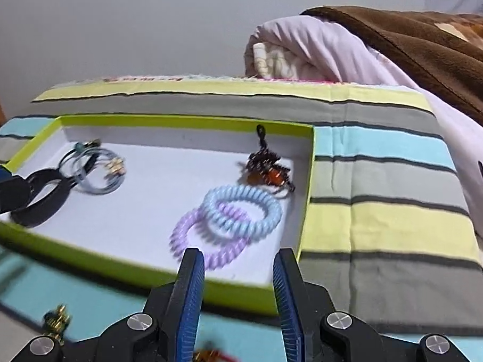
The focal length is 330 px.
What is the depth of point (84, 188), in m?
0.274
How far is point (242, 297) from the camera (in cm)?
16.7
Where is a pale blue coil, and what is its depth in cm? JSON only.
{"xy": [254, 231], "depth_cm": 20.8}
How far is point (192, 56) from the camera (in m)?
1.289
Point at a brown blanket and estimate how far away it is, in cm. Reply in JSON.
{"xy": [471, 87], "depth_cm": 43.5}
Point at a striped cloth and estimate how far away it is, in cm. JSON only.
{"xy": [387, 238], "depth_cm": 20.1}
